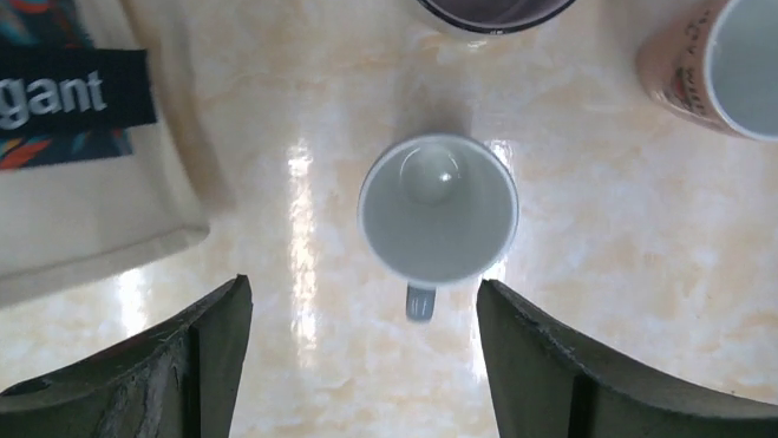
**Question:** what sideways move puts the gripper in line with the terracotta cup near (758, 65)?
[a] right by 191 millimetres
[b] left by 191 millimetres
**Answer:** a

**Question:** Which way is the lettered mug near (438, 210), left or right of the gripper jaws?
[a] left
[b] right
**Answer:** b

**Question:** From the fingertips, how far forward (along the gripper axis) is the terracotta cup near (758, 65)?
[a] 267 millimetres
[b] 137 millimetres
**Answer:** b

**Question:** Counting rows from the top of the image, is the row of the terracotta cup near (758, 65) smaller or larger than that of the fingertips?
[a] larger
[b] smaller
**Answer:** b

